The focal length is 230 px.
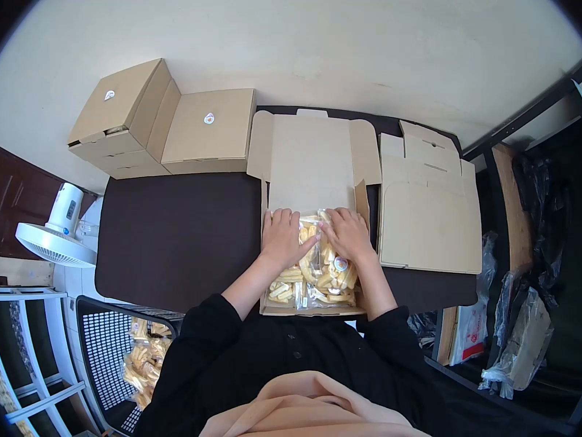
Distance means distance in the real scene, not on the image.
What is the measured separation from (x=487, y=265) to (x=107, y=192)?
1.53 meters

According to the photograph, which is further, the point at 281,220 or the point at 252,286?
the point at 281,220

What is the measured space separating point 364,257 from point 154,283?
0.46 m

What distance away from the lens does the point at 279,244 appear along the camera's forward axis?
1.255 feet

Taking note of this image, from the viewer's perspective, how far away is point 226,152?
455 mm

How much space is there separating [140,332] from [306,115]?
95.5 cm

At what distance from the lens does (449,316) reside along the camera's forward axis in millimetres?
741

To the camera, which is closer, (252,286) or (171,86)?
(252,286)

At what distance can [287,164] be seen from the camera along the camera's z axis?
0.55 m

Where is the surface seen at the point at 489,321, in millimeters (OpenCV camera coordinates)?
(1013, 507, 707)

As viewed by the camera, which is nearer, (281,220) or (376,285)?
(376,285)

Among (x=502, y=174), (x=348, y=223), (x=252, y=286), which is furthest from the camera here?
(x=502, y=174)

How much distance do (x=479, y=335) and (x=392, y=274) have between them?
2.822 feet

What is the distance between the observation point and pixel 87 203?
1.31 metres

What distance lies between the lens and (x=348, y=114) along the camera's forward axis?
1.863 feet

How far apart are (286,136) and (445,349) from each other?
3.581 feet

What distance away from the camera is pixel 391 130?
54.7 cm

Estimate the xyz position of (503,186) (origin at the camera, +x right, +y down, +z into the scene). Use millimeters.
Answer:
(686, -118, 471)

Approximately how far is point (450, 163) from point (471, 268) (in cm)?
31.0

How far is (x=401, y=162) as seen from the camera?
1.691ft

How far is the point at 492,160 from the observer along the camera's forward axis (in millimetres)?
521

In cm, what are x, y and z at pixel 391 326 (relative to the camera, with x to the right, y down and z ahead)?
(16.6, 17.5, 31.0)

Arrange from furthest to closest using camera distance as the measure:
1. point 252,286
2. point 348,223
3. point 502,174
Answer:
1. point 502,174
2. point 348,223
3. point 252,286
